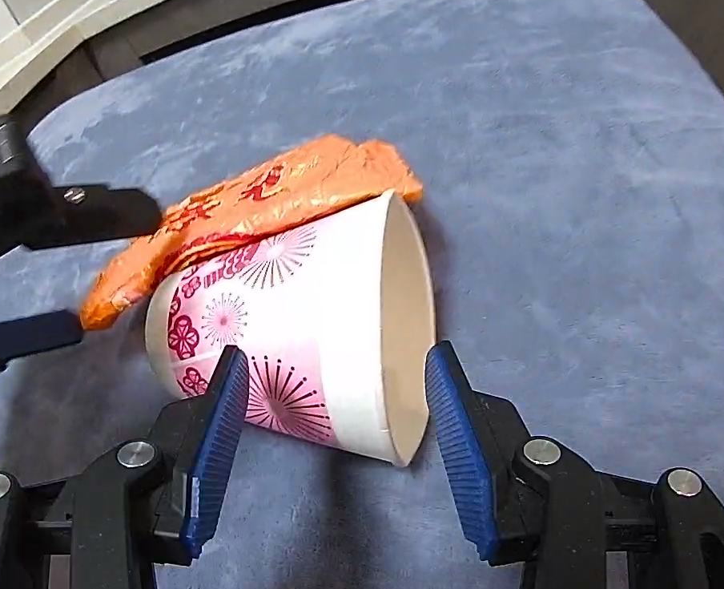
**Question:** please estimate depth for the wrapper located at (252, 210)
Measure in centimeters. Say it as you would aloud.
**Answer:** Seventeen centimetres.

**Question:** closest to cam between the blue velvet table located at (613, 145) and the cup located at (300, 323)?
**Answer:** The cup.

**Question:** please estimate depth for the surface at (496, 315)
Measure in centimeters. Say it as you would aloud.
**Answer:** Eighteen centimetres.

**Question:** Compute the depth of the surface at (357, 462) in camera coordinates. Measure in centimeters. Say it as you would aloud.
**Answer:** Sixteen centimetres.

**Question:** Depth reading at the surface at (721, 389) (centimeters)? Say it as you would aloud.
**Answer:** Thirteen centimetres.

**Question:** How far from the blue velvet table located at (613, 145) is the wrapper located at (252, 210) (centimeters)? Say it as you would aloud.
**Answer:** Seventeen centimetres.

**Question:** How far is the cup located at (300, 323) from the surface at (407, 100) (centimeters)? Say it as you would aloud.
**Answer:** Nineteen centimetres.

